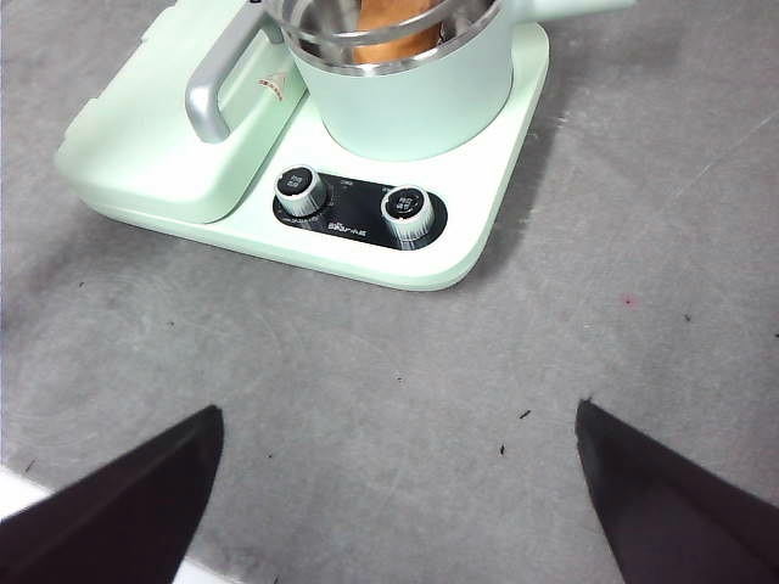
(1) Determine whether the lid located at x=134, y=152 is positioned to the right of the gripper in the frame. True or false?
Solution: false
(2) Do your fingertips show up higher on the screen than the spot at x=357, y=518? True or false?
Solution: true
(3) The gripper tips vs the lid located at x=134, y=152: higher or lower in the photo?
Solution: lower
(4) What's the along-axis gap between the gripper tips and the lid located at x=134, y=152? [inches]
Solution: 13.1 in
